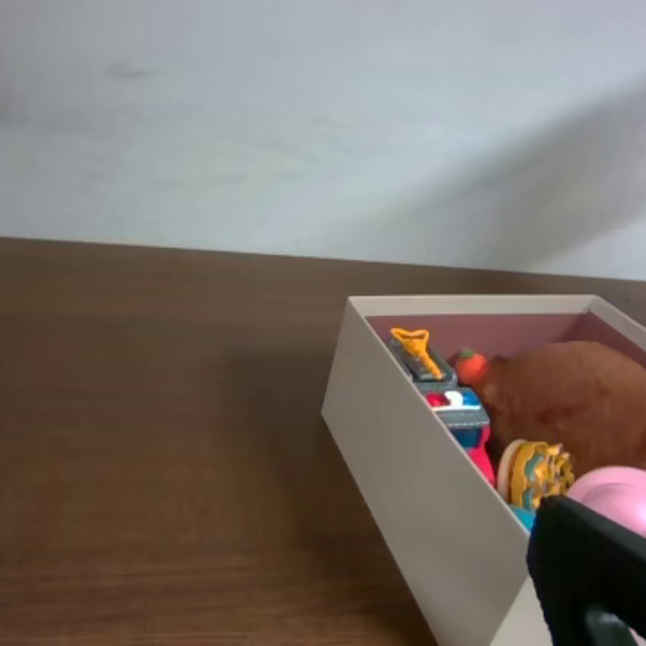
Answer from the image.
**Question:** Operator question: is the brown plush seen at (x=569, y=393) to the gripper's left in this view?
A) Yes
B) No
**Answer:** B

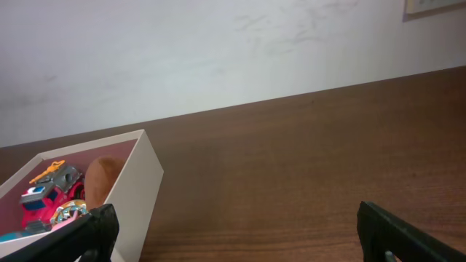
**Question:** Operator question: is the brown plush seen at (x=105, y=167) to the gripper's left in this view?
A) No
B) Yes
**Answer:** B

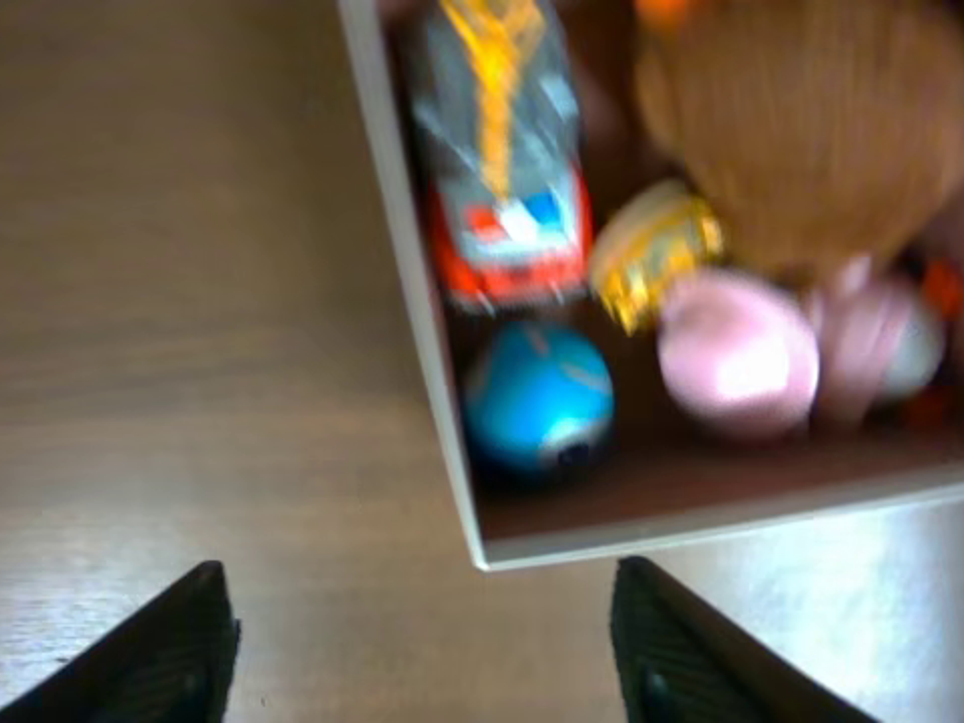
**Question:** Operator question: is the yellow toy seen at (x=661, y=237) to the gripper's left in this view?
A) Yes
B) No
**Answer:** B

